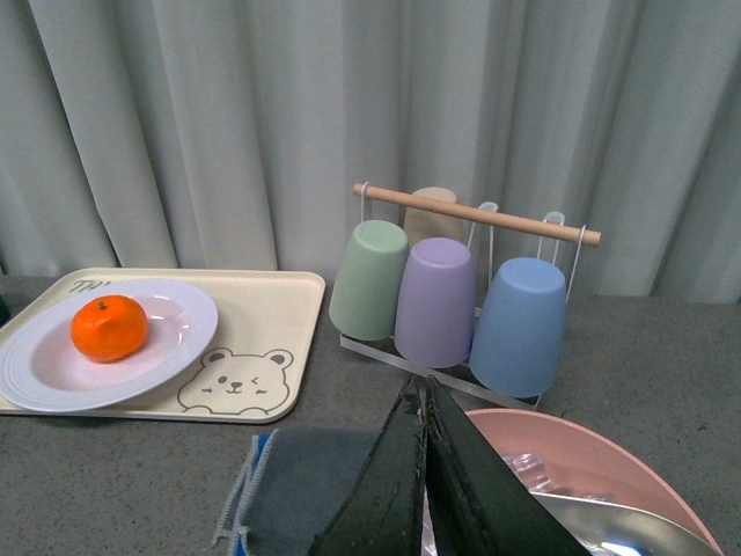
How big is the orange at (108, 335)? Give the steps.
Actual size ≈ 7.3 cm
Opposite edges: (108, 295), (108, 361)
Apparent size = 361 − 295 = 66 px
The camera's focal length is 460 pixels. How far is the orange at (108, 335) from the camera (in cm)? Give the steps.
Depth = focal length × actual size ÷ apparent size = 460 × 7.3 ÷ 66 = 50.9 cm
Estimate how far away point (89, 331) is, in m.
0.486
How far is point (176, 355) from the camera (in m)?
0.494
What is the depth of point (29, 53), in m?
0.510
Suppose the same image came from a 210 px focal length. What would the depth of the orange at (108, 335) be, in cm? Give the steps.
Depth = focal length × actual size ÷ apparent size = 210 × 7.3 ÷ 66 = 23.2 cm
